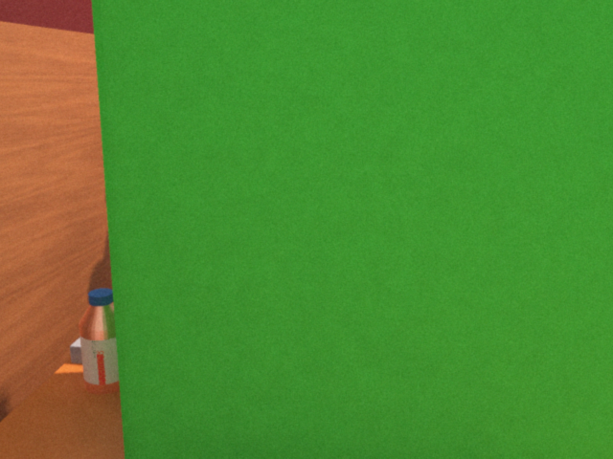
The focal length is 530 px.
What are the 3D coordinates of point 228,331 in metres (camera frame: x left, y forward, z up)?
(0.078, 0.535, -0.102)

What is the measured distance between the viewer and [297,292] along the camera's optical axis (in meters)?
0.517

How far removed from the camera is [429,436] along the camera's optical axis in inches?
21.80

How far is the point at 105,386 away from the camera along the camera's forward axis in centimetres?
73.0

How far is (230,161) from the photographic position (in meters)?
0.485

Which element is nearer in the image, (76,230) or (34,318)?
(34,318)

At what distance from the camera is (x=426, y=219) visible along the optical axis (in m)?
0.486

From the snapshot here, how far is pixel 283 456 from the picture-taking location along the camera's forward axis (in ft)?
1.883

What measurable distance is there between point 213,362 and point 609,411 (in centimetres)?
41.5

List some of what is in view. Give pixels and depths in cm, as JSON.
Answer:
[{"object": "bottle", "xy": [100, 343], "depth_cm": 71.0}]

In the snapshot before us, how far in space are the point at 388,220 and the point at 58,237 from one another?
2.590ft

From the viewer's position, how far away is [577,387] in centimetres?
52.4

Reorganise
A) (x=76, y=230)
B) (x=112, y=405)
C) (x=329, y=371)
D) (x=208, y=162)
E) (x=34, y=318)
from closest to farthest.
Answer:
(x=208, y=162) < (x=329, y=371) < (x=112, y=405) < (x=34, y=318) < (x=76, y=230)

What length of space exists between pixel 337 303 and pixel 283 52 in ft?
0.784

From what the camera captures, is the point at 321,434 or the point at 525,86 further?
the point at 321,434

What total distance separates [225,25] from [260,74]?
0.158 feet

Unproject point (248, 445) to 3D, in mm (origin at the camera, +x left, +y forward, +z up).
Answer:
(62, 573, -232)

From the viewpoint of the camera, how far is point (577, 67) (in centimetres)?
43.7
